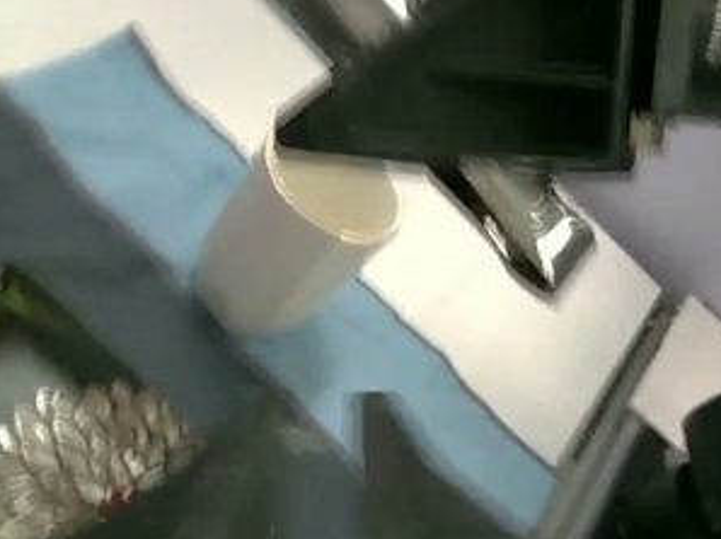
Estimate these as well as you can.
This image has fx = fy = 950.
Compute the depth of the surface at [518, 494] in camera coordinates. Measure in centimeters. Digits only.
57.6

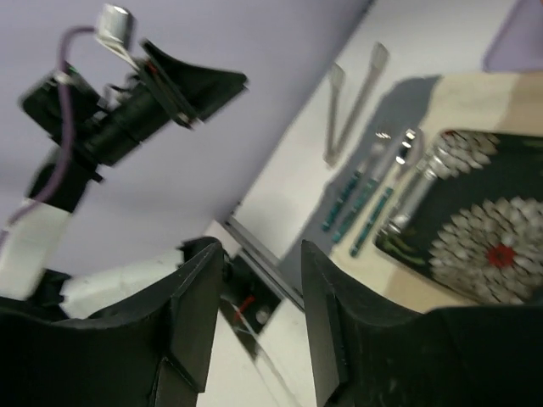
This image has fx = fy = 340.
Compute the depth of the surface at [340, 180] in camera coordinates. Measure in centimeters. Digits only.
58.3

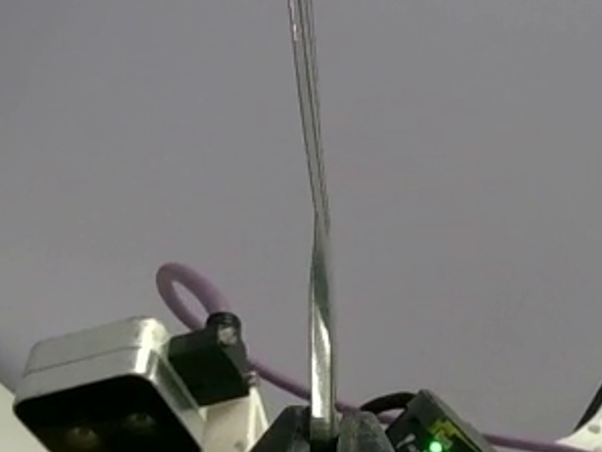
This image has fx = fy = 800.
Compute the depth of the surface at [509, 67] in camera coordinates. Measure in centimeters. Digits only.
78.0

